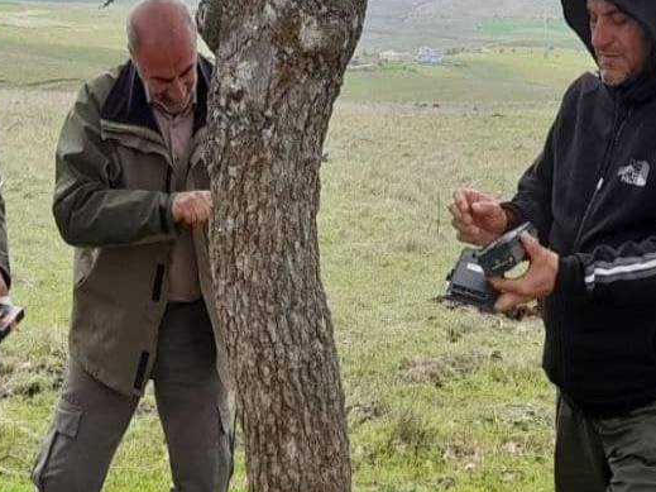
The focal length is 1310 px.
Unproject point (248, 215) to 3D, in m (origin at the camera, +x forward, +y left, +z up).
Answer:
(3.82, 0.23, 0.09)

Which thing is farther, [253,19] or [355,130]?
[355,130]

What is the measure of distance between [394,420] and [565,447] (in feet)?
16.3

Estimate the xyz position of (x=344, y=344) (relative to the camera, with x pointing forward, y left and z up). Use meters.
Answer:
(12.09, -0.15, -0.91)

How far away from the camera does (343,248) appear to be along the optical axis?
56.5 feet

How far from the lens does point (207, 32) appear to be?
13.0 feet

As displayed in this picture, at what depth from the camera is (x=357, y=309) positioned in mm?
13756

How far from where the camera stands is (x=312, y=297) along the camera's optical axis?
3907 mm

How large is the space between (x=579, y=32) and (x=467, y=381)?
257 inches

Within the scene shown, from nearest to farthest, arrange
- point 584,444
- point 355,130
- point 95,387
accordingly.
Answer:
1. point 584,444
2. point 95,387
3. point 355,130

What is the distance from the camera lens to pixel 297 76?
12.2 ft

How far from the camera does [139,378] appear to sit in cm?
534

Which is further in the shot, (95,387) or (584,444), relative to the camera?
(95,387)

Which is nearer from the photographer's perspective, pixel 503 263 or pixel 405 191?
pixel 503 263

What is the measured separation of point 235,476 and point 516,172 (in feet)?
62.8

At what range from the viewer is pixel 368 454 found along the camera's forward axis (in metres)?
8.88

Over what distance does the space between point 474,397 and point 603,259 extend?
6614 mm

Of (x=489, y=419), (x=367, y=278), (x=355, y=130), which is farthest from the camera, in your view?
(x=355, y=130)

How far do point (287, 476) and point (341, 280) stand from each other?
447 inches

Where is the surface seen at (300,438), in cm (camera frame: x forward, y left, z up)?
(390, 8, -58)

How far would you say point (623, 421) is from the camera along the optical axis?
421 centimetres

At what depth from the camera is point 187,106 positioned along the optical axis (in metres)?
5.39

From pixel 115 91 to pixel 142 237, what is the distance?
62 centimetres
